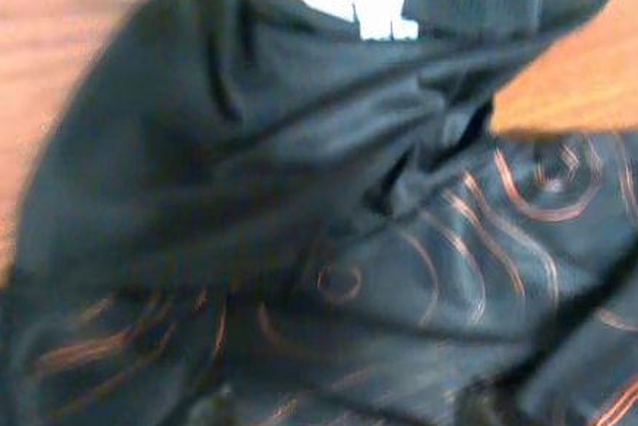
Q1. What forward distance along the gripper's pointing direction separates the fingertips from the dark cloth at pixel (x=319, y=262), in inches? No need to be exact.
A1. 3 inches

